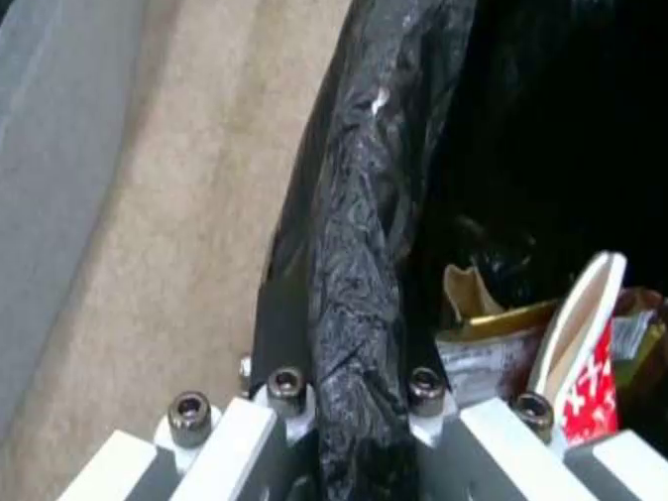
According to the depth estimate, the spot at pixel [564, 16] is 181 millimetres from the camera.
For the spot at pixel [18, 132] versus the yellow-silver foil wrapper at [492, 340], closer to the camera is the yellow-silver foil wrapper at [492, 340].
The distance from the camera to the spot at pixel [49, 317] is 484 millimetres.
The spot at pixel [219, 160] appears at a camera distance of 586 millimetres.
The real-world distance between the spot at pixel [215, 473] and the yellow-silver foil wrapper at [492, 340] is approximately 151 millimetres.
